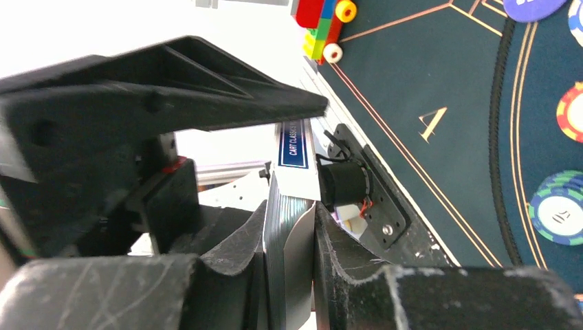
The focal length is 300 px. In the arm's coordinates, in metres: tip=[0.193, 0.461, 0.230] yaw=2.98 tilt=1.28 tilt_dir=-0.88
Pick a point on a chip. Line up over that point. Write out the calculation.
Chip: at (569, 113)
Where the gripper would land: (293, 221)
Offset right in the image ≈ 0.017 m
Offset up in the image ≈ 0.057 m
Image right, in the arm's axes = (cos(yaw), sin(yaw)) = (cos(2.98), sin(2.98)) = (-0.987, 0.161)
Image up, in the arm's axes = (-sin(yaw), cos(yaw)) = (-0.161, -0.987)
Move = offset right × image right + offset up × image up = 0.017 × (-0.987, 0.161) + 0.057 × (-0.161, -0.987) = (-0.026, -0.054) m
Goal = tip + move = (0.193, 0.461) + (-0.026, -0.054) = (0.167, 0.407) m
Distance to move = √((-0.026)² + (-0.054)²) = 0.060 m
Already lined up (within 0.02 m)? 0.060 ≥ 0.02, so no
